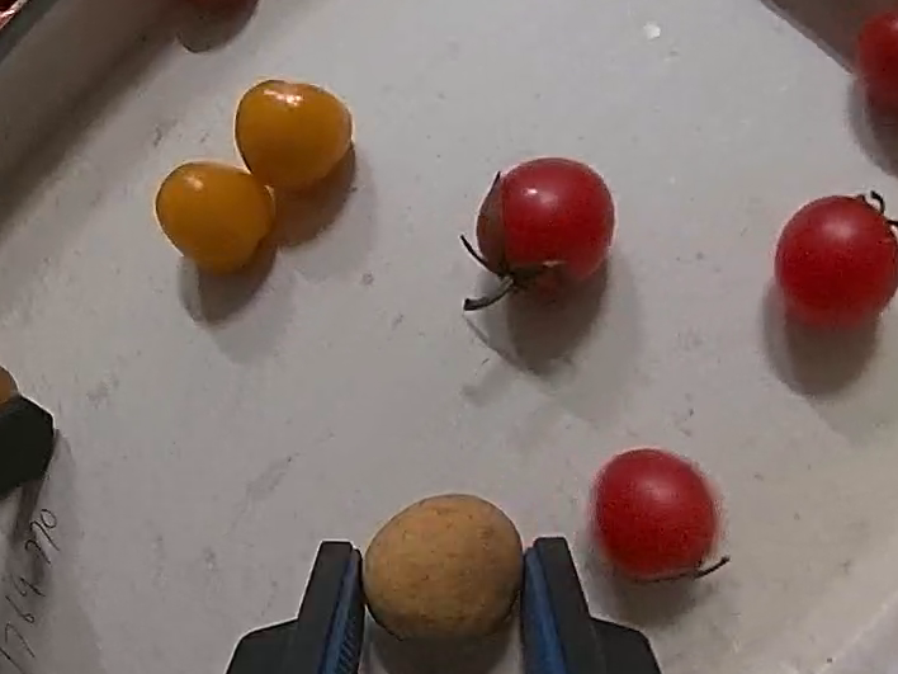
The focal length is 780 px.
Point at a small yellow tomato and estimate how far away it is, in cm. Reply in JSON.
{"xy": [213, 212], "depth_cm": 13.6}
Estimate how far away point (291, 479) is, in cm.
14.1
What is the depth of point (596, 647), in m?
0.092
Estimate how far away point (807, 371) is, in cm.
12.4
